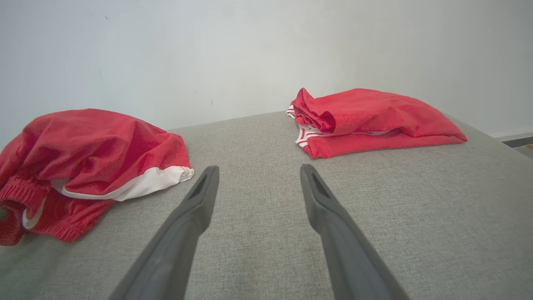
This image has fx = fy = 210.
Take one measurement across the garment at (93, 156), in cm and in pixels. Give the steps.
Physical span ~ 13.7 cm
Edge pixels: (91, 108), (97, 222)
Span in the image = sqrt((97 - 91)**2 + (222 - 108)**2) = 114 px
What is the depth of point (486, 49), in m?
0.545
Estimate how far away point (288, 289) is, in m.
0.152
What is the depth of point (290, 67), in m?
0.557
